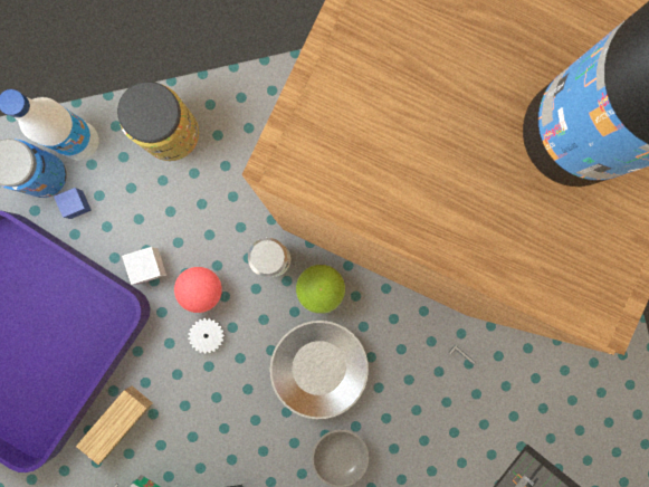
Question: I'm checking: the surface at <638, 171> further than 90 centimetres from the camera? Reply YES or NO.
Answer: NO

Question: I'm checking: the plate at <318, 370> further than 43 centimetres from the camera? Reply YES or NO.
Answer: YES

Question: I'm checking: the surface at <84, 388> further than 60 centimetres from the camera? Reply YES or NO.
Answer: YES

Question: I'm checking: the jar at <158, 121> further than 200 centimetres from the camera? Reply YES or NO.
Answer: NO

